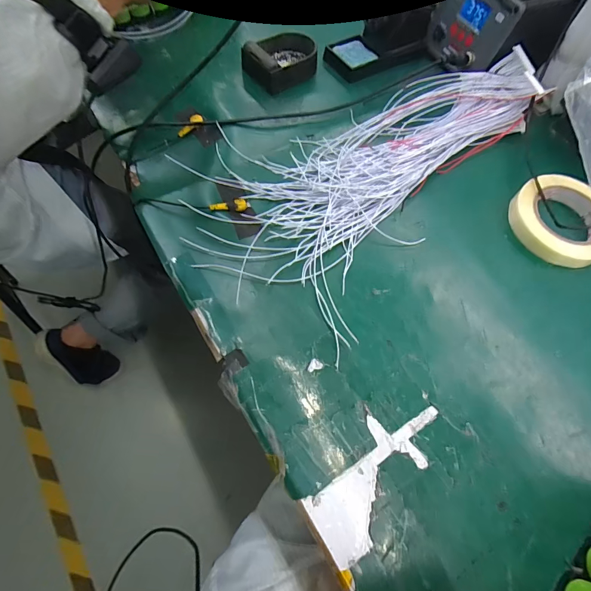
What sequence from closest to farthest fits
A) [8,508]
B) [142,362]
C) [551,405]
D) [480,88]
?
[551,405], [480,88], [142,362], [8,508]

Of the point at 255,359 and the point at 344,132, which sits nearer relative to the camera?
the point at 255,359

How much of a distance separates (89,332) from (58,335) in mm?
67

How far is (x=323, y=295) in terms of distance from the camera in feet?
1.215

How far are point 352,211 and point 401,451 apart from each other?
25.1 cm

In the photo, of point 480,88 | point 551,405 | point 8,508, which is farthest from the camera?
point 8,508

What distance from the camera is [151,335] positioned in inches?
39.74

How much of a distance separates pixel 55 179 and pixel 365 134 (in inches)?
22.42

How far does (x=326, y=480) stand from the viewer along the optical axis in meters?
0.302

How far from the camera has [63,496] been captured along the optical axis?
34.74 inches

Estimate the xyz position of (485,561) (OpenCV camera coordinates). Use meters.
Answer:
(0.151, 0.212, 0.286)

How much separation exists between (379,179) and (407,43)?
279 millimetres

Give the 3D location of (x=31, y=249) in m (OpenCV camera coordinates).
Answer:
(-0.498, -0.086, 0.677)

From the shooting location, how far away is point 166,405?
101.4 cm

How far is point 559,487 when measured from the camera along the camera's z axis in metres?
0.311

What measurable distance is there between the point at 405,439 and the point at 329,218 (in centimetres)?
23.4

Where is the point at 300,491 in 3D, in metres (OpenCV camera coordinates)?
(0.004, 0.162, 0.296)

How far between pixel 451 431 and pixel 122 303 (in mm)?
805

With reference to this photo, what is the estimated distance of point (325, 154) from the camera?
43.9 cm

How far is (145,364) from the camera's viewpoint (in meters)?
1.016

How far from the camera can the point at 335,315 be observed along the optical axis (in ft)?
1.187

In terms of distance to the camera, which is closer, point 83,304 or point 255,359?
point 255,359

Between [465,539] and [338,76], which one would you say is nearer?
[465,539]
